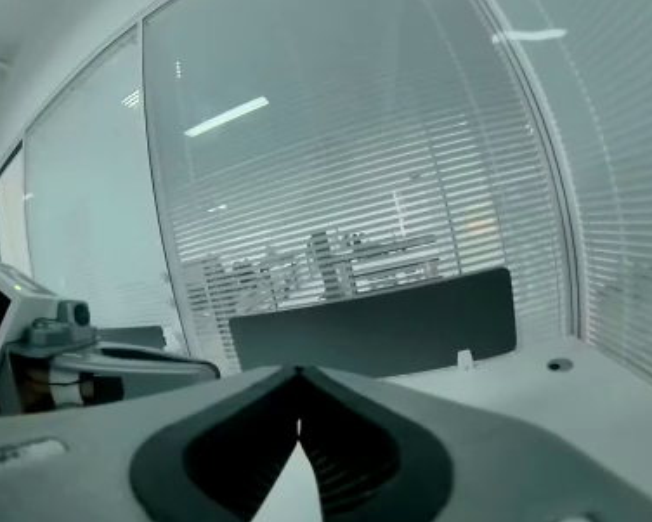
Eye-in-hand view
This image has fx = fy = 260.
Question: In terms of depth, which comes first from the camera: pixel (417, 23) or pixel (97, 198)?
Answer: Pixel (417, 23).

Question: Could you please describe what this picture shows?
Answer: A gripper-mounted camera looks over a pale desk with a dark divider panel, toward large glass windows with blinds and some grey equipment at the left.

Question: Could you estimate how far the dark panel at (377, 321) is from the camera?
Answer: 27in.

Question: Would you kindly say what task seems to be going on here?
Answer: Unclear; no object is visibly being handled

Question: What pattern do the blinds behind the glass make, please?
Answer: Horizontal stripes

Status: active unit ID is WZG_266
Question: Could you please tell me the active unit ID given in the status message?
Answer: The active unit ID is WZG_266.

